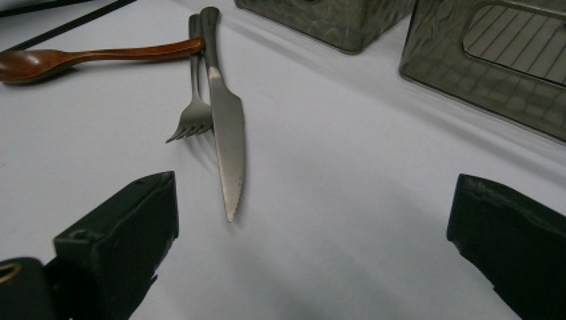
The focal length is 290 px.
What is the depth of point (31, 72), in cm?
22.7
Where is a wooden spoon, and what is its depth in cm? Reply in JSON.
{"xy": [26, 66], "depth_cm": 22.7}
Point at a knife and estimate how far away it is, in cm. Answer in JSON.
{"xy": [224, 100], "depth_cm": 20.1}
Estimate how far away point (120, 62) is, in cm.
24.8
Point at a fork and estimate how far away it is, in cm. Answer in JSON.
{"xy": [195, 122], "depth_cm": 19.2}
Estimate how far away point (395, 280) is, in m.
0.125
